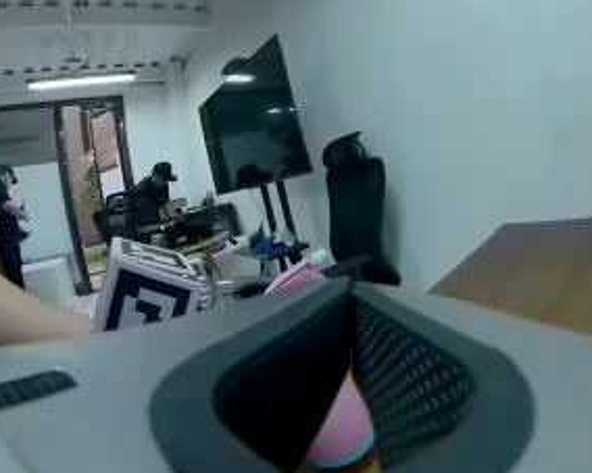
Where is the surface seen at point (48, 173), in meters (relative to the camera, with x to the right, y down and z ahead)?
(-3.005, -0.546, 3.391)

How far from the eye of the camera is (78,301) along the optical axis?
365.3cm

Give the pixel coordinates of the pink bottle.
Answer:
(336, 421)

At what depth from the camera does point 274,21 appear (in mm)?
1805

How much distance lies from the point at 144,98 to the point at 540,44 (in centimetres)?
416.6

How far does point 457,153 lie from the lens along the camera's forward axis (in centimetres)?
111.4

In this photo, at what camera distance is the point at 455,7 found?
2.825ft

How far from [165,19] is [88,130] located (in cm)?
179.1

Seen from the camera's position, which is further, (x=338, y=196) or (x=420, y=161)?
(x=338, y=196)

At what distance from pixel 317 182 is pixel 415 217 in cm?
71.7

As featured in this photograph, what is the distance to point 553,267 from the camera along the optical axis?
51.0 centimetres

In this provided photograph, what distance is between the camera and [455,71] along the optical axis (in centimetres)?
97.9

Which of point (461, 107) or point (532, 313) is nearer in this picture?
point (532, 313)

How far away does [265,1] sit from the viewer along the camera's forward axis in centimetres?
181.7

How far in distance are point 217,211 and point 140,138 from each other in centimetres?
173.0

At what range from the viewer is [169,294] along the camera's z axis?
22.5 cm

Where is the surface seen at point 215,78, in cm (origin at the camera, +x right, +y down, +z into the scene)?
(-85.1, -152.6, 286.5)

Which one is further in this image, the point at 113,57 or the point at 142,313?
the point at 113,57
